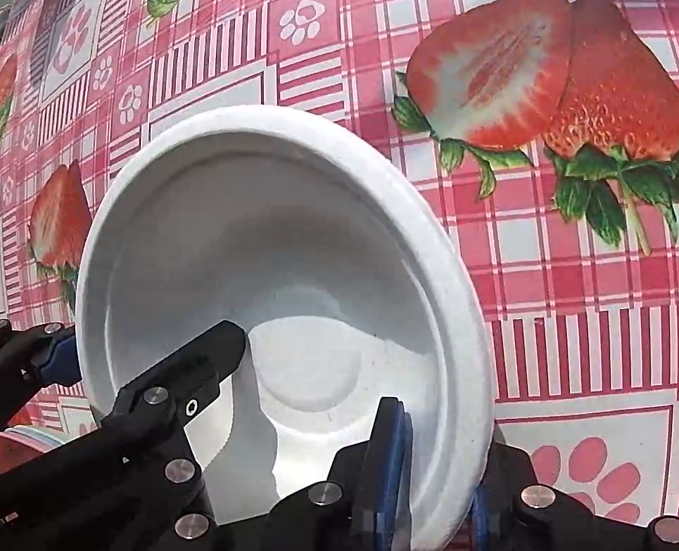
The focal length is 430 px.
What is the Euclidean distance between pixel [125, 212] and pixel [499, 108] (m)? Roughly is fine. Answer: Close to 0.12 m.
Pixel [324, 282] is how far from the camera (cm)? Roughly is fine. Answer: I'd estimate 14 cm.
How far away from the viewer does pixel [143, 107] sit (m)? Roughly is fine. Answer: Pixel [143, 107] sits about 0.19 m away.
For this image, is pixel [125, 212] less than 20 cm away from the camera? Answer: yes
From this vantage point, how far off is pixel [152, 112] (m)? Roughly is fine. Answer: Roughly 0.19 m from the viewpoint.
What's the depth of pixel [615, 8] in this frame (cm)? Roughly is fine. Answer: About 11 cm from the camera.
